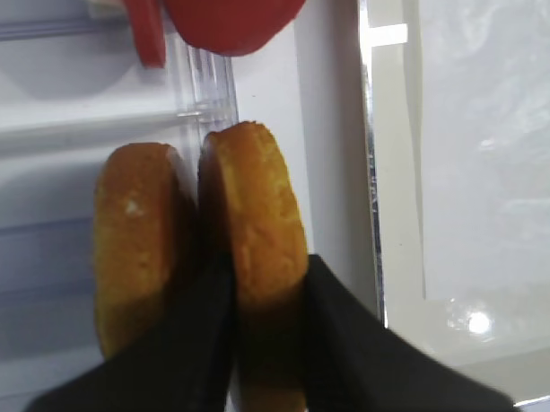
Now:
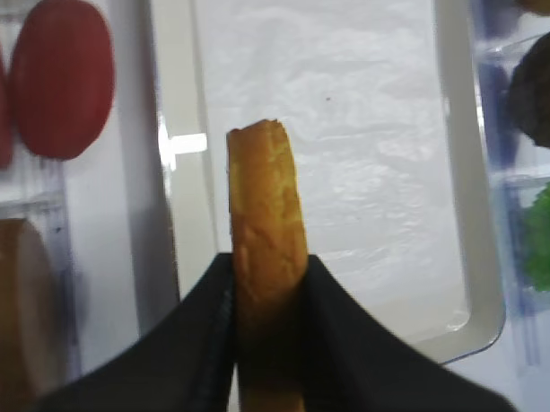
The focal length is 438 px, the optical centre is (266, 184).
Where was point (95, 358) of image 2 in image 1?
hidden
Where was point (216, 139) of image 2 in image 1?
[431, 26]
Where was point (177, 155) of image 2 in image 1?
[373, 49]
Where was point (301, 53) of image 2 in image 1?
out of view
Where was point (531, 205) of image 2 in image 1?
out of view
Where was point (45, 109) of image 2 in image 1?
out of view
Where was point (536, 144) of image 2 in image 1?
out of view
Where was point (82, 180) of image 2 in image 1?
[248, 86]
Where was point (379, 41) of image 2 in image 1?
out of view
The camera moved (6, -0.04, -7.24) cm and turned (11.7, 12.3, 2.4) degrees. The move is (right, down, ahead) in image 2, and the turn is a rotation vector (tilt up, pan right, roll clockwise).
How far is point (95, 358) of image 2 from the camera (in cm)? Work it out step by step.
Same point in image 1: hidden, so can't triangulate
Depth by eye ≈ 26.3 cm
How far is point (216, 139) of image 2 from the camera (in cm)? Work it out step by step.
Same point in image 1: (431, 26)
Lens distortion: small
Corrected for the turn = (431, 26) rotated by (-11.7, -12.3, -2.4) degrees = (320, 123)
Parallax in x = 320 − 216 = 104 px
Pixels from centre = 320 − 266 = 54 px
Depth = (focal length × move right − pixels from centre × move ahead) ÷ parallax = (438 × 6 − 54 × (-7.24)) ÷ 104 = (2628 − (-390.96)) ÷ 104 = 3018.96 ÷ 104 = 29.0 cm
